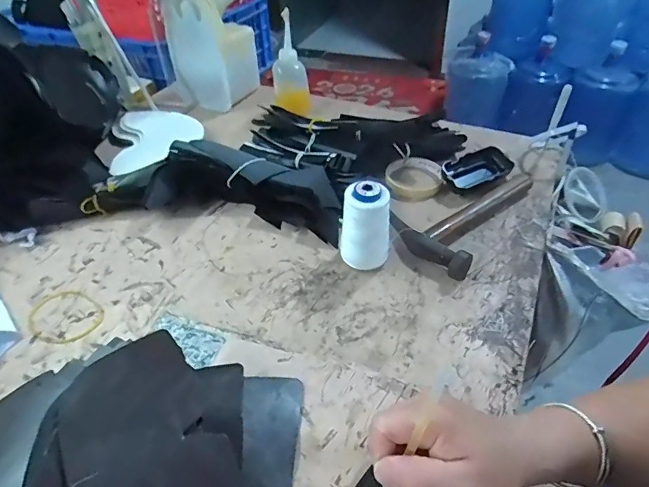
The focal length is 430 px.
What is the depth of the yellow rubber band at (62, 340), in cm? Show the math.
Edge pixels: (27, 330), (101, 305)
Real size ≈ 8.6 cm
Size in pixels = √((101 - 27)² + (330 - 305)²) = 78 px
Distance = focal length × real size / size in pixels = 430 × 8.6 / 78 = 47.4 cm
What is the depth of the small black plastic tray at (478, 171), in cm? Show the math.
Edge pixels: (445, 180), (508, 157)
Real size ≈ 9.9 cm
Size in pixels = √((508 - 445)² + (180 - 157)²) = 67 px
Distance = focal length × real size / size in pixels = 430 × 9.9 / 67 = 63.5 cm
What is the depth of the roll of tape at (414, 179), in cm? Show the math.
Edge pixels: (385, 179), (443, 179)
Real size ≈ 8.6 cm
Size in pixels = 443 - 385 = 58 px
Distance = focal length × real size / size in pixels = 430 × 8.6 / 58 = 63.8 cm
